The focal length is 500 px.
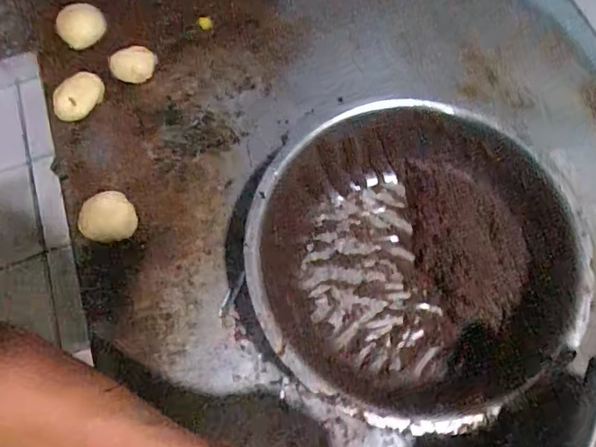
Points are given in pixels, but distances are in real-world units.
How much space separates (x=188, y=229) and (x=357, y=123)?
26.1 centimetres

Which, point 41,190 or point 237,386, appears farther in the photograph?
point 41,190

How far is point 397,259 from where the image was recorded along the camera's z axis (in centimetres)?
63.0

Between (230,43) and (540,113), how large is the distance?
42.4 cm

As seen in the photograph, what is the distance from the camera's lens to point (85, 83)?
0.719m

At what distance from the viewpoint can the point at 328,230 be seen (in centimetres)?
64.6

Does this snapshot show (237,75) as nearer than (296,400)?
No

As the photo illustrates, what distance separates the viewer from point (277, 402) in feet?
1.940

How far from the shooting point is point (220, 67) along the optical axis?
26.56 inches

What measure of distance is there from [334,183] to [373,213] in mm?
65

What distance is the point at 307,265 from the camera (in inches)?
24.79

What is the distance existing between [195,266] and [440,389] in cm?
32.8

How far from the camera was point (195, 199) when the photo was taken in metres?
0.710

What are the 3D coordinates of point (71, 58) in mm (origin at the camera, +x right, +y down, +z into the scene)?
(-354, -261, 810)

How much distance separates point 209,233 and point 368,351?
24.8cm

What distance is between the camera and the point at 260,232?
1.775 ft

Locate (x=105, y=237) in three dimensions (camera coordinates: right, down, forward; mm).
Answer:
(-248, 17, 683)

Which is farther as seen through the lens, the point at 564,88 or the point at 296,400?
the point at 564,88

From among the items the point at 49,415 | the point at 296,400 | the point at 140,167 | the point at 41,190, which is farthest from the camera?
the point at 41,190

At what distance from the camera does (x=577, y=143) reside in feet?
2.119

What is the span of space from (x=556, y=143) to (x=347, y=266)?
0.330 meters

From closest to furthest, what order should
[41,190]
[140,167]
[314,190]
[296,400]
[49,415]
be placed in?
1. [49,415]
2. [296,400]
3. [314,190]
4. [140,167]
5. [41,190]

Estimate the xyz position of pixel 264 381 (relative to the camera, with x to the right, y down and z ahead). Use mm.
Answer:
(-36, 181, 598)
